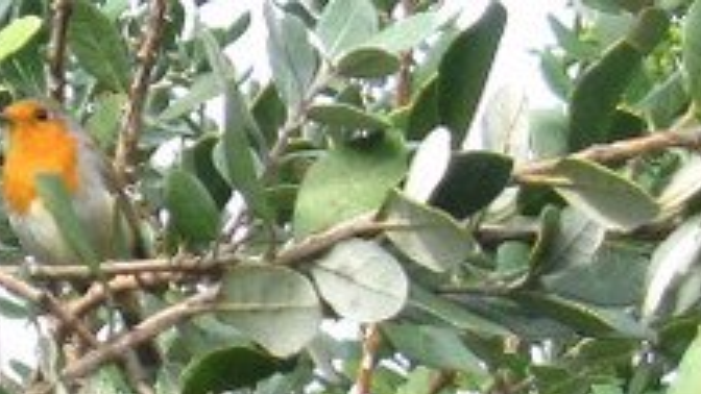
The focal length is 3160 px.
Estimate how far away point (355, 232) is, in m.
0.981
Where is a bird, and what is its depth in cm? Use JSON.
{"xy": [82, 195], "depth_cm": 136.1}
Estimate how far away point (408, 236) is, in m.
0.966
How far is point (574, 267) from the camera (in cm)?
100.5
